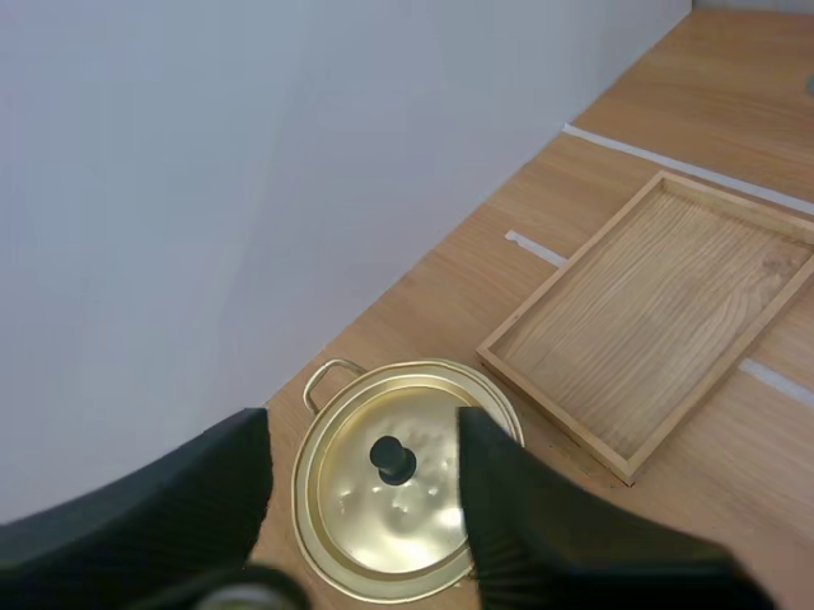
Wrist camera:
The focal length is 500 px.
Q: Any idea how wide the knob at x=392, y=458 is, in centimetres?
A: I'd say 2.3 centimetres.
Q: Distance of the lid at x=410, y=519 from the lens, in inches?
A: It's 12.7 inches away.
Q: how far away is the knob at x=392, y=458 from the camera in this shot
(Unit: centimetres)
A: It's roughly 32.5 centimetres from the lens.
